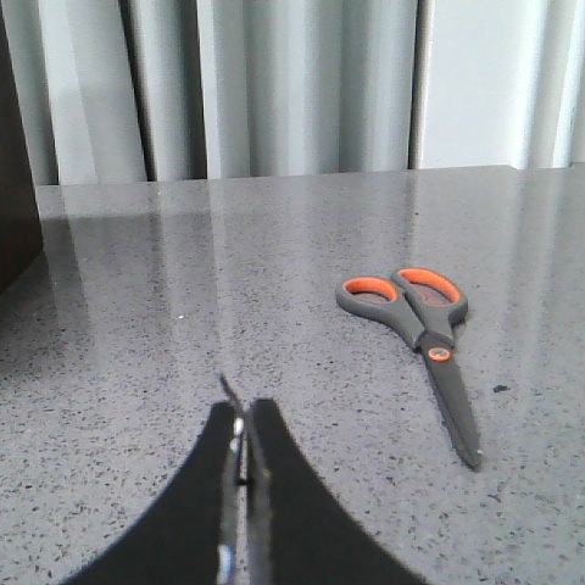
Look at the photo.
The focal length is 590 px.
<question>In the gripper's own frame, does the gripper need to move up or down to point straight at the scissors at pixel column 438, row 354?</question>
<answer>down</answer>
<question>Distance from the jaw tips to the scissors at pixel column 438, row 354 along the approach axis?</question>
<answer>roughly 178 millimeters</answer>
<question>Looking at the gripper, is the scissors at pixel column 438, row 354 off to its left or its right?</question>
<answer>right</answer>
